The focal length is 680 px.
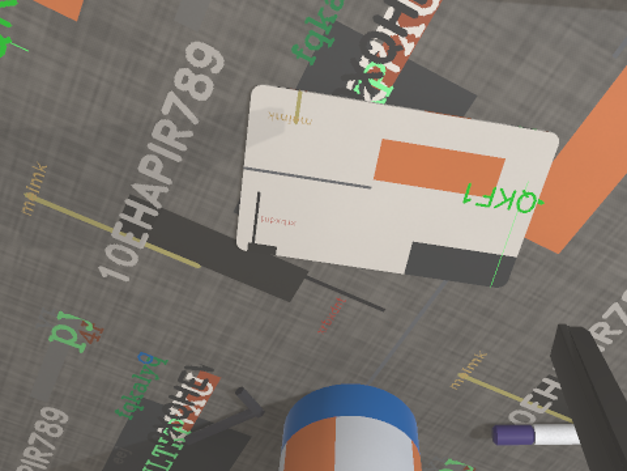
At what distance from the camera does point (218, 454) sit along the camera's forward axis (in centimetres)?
26.5

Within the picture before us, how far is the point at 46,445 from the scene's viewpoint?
26.6cm

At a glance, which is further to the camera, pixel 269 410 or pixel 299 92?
pixel 269 410

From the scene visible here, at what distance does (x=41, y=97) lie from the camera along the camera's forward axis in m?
0.189

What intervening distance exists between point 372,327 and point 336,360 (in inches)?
0.76

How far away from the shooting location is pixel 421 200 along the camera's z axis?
200 millimetres

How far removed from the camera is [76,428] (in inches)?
10.26

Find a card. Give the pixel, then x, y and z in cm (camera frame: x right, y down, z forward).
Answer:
[388,186], at (2.2, -1.4, 19.8)

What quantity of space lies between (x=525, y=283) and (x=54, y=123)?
0.149 m

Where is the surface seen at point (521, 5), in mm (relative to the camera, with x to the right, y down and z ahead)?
(52, -57, 169)

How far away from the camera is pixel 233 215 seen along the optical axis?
0.207 m

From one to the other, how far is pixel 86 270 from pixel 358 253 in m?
0.087

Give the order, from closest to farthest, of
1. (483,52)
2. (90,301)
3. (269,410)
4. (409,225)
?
(483,52) → (409,225) → (90,301) → (269,410)

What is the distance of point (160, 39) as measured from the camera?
17.9 centimetres

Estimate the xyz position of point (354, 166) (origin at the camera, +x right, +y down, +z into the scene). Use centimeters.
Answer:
(1.2, -2.0, 19.5)

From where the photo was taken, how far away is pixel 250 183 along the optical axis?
0.655 ft

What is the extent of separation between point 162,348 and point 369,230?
85 millimetres

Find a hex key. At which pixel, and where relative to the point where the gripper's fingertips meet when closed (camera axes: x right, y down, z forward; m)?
(230, 420), offset (-0.015, 0.053, 0.154)

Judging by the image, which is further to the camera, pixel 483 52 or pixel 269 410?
pixel 269 410
